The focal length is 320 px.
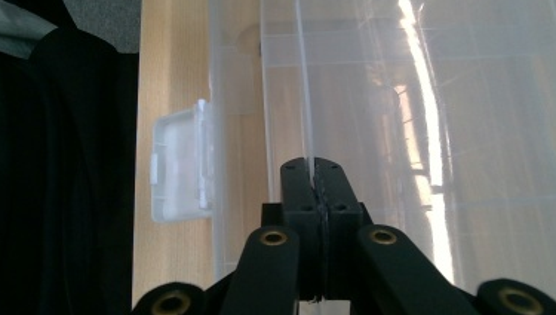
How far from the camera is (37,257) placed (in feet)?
0.825

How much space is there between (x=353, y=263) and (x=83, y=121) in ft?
1.019

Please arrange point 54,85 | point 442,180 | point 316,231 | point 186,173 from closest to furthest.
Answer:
point 316,231
point 186,173
point 442,180
point 54,85

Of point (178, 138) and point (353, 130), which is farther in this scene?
point (353, 130)

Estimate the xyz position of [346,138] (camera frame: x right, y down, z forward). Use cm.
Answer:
(5.0, -1.4, 23.8)

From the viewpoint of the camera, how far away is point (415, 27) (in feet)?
0.817

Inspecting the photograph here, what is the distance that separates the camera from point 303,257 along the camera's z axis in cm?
8.1

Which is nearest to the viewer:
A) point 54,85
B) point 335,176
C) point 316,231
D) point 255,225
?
point 316,231

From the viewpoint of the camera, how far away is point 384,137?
0.238m

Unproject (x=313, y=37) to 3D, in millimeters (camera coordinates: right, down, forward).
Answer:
(28, -94, 253)

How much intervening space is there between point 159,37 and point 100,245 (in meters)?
0.196

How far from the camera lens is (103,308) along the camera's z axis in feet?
0.928

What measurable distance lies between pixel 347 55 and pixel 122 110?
0.235 meters

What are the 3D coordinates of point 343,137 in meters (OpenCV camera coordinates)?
(0.048, -0.015, 0.238)

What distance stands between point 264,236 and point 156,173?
15.3 centimetres

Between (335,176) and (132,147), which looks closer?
(335,176)

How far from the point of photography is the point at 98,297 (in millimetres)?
279

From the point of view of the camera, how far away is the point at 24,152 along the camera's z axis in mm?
258

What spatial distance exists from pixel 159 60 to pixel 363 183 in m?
0.216

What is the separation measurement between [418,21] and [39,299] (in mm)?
364

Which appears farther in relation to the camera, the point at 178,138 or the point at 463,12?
the point at 463,12

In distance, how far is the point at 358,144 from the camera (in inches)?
9.33

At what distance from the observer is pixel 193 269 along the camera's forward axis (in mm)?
258
